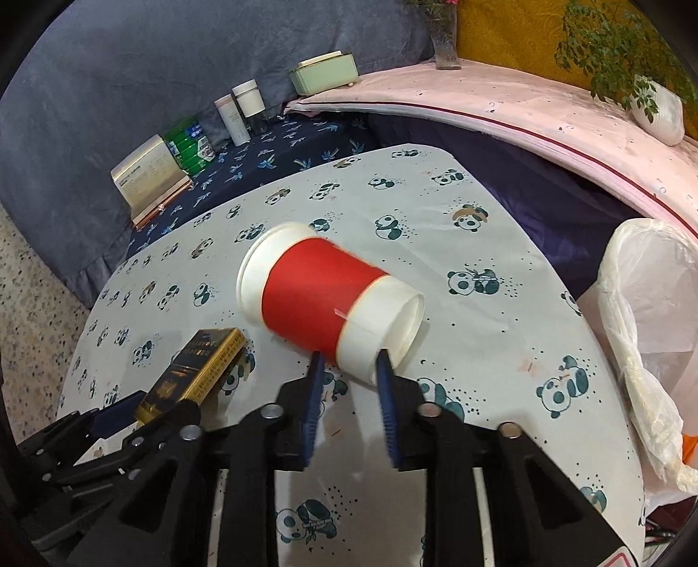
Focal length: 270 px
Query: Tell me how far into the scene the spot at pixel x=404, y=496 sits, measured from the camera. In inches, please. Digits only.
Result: 3.9
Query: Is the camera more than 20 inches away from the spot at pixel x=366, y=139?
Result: yes
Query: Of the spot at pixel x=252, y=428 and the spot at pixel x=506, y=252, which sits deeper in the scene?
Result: spot at pixel x=506, y=252
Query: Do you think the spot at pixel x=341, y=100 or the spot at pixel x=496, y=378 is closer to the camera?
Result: spot at pixel x=496, y=378
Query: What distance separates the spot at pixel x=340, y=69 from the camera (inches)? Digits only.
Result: 23.8
